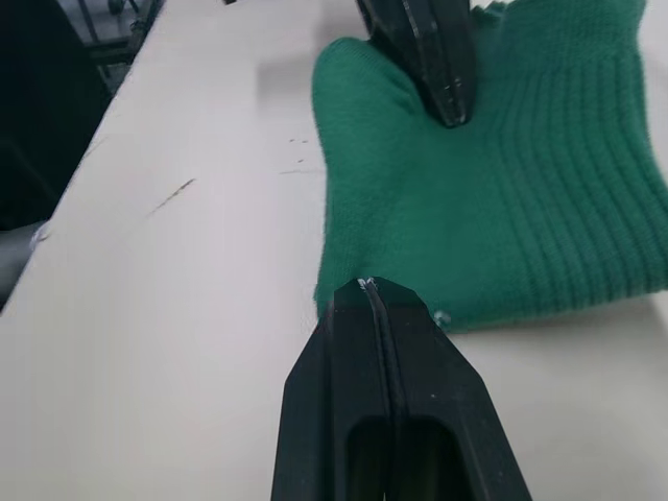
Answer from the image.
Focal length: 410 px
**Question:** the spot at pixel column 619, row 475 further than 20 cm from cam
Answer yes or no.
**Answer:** no

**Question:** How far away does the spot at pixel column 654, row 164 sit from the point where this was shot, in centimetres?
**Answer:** approximately 9.3 cm

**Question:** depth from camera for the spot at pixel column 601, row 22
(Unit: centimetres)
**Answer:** approximately 11.3 cm

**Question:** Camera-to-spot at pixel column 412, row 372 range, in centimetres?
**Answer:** approximately 6.3 cm

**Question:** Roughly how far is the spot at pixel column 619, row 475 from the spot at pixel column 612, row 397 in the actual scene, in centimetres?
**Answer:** approximately 1.6 cm

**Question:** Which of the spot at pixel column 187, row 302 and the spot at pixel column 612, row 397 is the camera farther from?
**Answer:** the spot at pixel column 187, row 302

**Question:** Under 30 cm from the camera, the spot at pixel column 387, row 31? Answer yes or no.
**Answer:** yes

